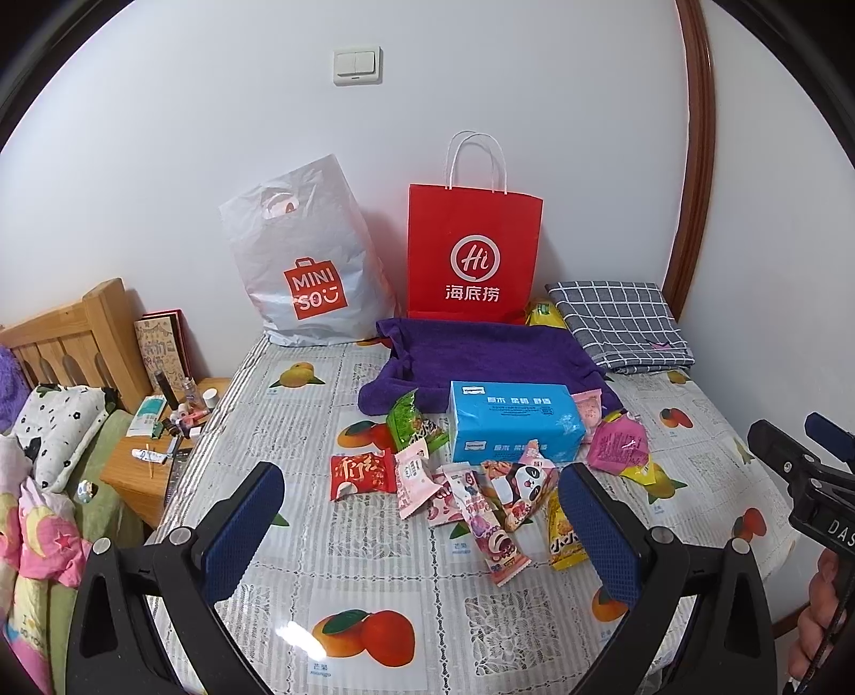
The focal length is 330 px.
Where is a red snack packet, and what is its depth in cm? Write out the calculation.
Pixel: (369, 471)
Edge pixels: (331, 478), (394, 470)
Size in the image = √((394 - 331)² + (478 - 470)²) = 64 px
Actual size ≈ 6.8 cm
Depth = focal length × actual size / size in the image = 330 × 6.8 / 64 = 35.1 cm
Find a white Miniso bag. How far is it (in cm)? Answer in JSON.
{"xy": [310, 269], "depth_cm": 48.7}
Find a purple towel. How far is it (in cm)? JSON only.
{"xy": [432, 353], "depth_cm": 55.8}
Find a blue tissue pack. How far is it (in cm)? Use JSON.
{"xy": [494, 418], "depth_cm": 34.9}
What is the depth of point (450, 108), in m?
0.47
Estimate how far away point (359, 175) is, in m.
0.54
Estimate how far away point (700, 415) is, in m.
0.44
